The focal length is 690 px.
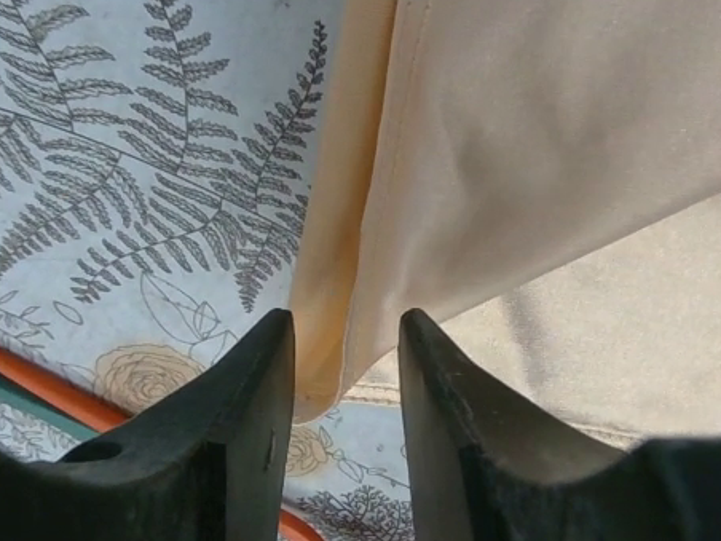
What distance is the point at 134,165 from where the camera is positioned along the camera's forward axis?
15.7 cm

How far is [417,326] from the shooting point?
131 mm

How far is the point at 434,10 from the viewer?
0.130 meters

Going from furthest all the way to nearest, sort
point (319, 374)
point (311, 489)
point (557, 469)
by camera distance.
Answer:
point (311, 489) > point (319, 374) > point (557, 469)

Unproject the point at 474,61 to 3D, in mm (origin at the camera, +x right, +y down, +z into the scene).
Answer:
(22, -41, 135)

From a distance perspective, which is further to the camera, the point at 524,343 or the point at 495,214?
the point at 524,343

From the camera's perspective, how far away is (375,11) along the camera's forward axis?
0.425ft

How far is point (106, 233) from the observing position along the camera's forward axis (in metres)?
0.169

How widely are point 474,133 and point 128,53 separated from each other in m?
0.074

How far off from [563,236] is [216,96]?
0.083 meters

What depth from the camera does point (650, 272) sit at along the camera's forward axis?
0.165 metres

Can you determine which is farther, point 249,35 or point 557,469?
point 249,35

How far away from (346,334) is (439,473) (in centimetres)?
8.4

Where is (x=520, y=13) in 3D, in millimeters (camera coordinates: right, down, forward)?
(30, -49, 129)

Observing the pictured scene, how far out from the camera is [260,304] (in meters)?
0.180

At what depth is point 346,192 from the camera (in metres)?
0.150

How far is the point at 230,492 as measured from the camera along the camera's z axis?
3.02 inches

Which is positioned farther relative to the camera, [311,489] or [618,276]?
[311,489]

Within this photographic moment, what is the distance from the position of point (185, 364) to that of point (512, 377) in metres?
0.090

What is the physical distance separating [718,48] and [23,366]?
0.192m

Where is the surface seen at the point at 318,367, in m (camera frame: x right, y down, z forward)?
(-0.011, 0.024, 0.174)

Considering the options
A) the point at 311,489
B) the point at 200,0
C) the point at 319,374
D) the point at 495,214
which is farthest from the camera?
the point at 311,489

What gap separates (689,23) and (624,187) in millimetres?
35
